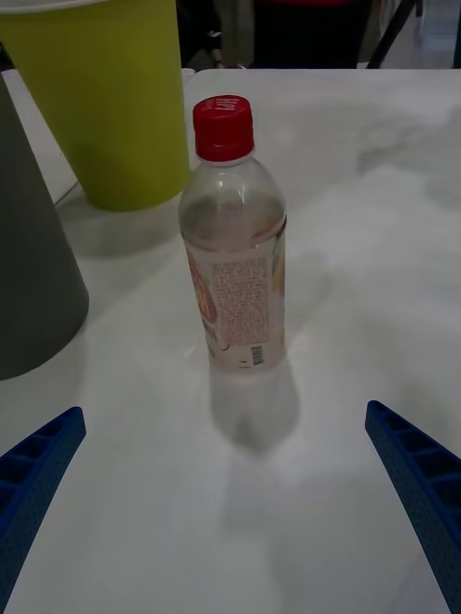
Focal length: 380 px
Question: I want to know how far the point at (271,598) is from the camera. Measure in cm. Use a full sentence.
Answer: The distance from the camera to the point at (271,598) is 22.2 cm.

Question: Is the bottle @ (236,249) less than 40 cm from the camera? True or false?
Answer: True.

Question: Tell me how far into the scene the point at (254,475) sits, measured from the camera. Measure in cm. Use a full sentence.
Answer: Measured from the camera, the point at (254,475) is 26.9 cm away.

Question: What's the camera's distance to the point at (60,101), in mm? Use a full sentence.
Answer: The camera sees the point at (60,101) at a depth of 395 mm.

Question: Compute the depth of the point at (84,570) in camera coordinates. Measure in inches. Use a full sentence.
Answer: Seen from the camera, the point at (84,570) lies at a depth of 9.5 in.

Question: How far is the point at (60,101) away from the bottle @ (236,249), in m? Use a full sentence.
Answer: The Euclidean distance from the point at (60,101) to the bottle @ (236,249) measures 0.315 m.

